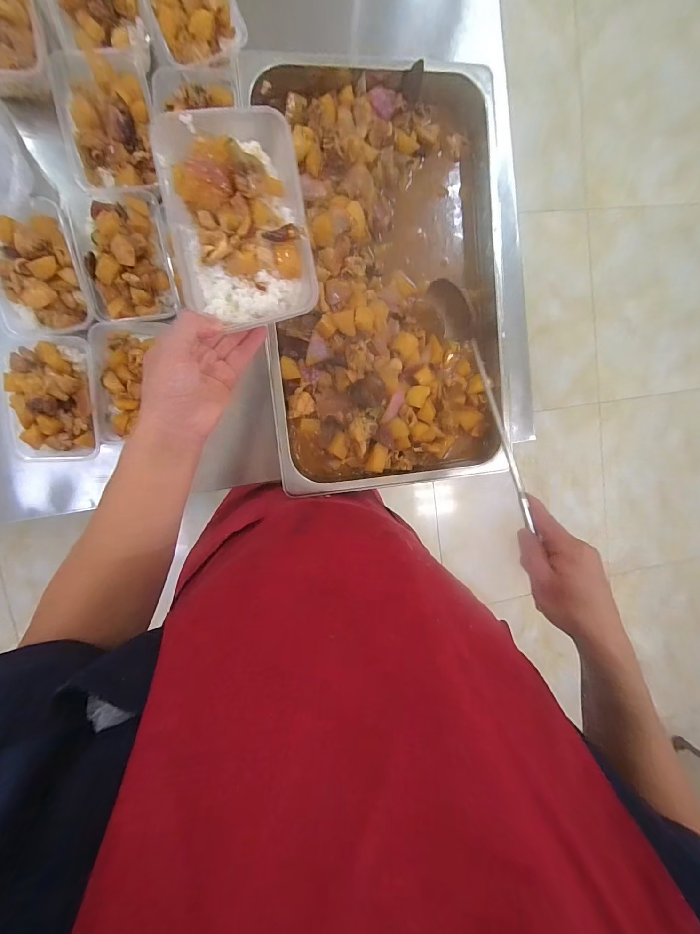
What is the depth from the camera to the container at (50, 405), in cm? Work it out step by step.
Edge pixels: (49, 339), (49, 458)
Real size across the view: about 16.6 cm
Apparent size = 458 - 339 = 119 px
Focal length: about 360 px
Depth = focal length * real size / apparent size = 360 * 16.6 / 119 = 50.2 cm
